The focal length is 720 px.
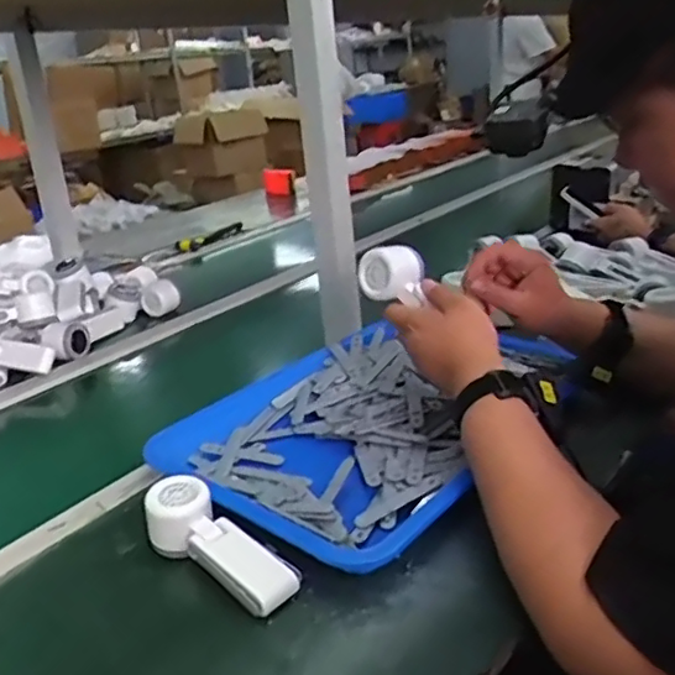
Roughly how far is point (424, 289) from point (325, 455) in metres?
0.21

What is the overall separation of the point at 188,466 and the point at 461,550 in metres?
0.32

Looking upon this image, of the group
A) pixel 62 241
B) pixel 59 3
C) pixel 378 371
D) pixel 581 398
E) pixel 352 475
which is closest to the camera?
pixel 352 475

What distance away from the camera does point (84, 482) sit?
5.460ft

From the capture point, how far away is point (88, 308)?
48.73 inches

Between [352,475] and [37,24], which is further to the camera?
[37,24]

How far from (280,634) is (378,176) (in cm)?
244.6

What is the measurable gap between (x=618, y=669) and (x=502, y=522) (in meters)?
0.14

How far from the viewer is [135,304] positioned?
1.28 m

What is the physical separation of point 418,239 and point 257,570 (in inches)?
89.31

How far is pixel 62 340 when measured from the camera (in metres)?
1.10

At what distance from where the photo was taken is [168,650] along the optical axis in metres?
0.57

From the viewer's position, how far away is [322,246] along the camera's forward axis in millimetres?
994

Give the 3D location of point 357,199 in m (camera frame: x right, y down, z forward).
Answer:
(0.072, -0.487, 2.526)

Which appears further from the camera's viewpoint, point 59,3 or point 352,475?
point 59,3

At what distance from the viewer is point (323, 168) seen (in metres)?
0.94

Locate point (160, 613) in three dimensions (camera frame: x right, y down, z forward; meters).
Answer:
(-0.149, 0.232, 0.599)

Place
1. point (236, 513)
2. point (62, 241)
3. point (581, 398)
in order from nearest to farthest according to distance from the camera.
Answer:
point (236, 513), point (581, 398), point (62, 241)

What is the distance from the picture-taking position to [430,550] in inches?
24.45

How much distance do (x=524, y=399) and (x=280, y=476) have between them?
26.0cm

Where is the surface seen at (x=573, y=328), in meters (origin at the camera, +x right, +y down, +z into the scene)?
(0.276, -0.011, 0.839)

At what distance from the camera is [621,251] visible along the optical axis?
1.27 m
